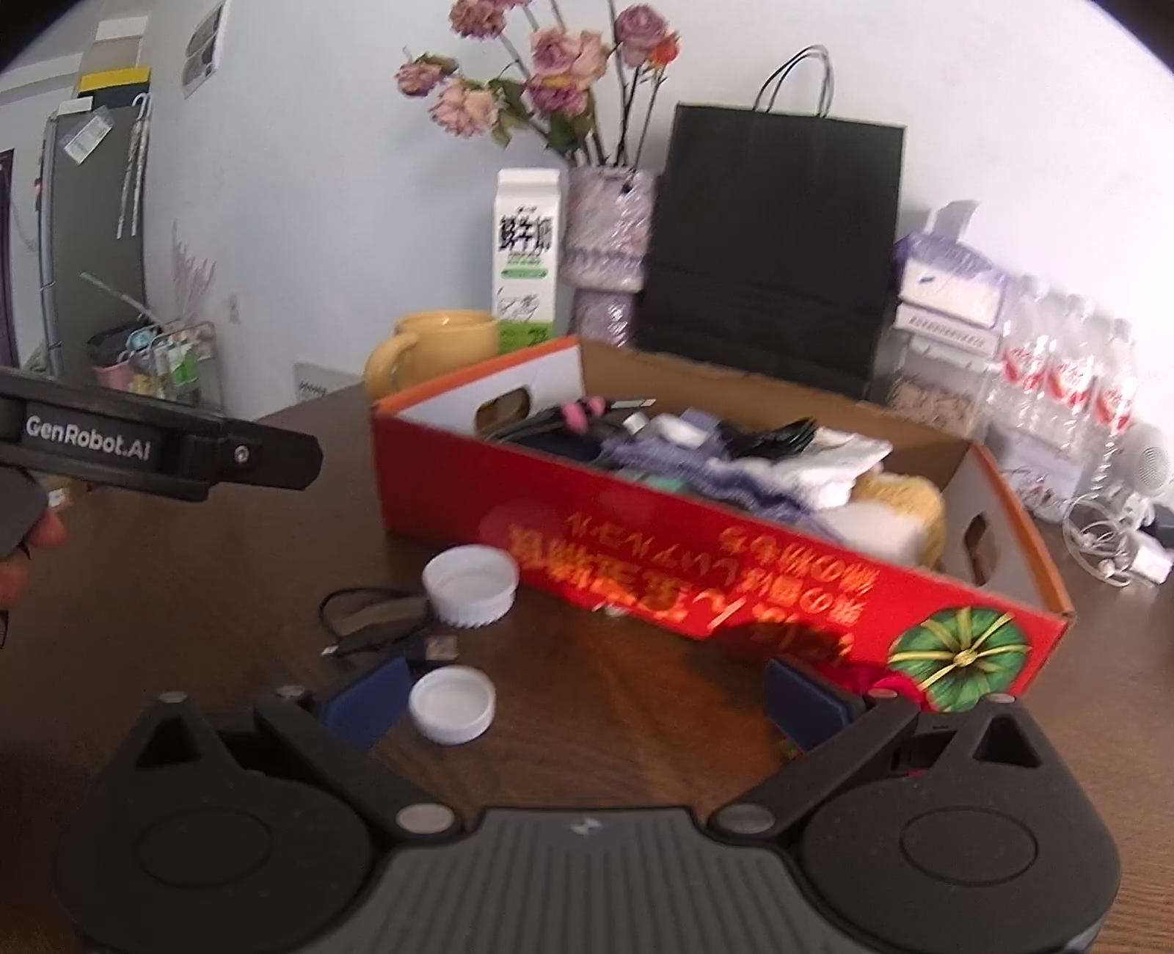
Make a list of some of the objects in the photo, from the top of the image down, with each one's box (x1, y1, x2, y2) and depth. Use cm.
1. black paper bag: [636, 105, 904, 398], 46.3 cm
2. white milk carton: [493, 169, 561, 353], 52.7 cm
3. clear plastic water bottle: [988, 276, 1057, 430], 41.1 cm
4. yellow mug: [364, 310, 499, 401], 41.8 cm
5. red cardboard box: [372, 338, 1073, 710], 15.4 cm
6. white bottle cap: [423, 545, 519, 627], 23.3 cm
7. black cable: [318, 586, 434, 658], 21.0 cm
8. white bottle cap: [409, 666, 495, 746], 17.6 cm

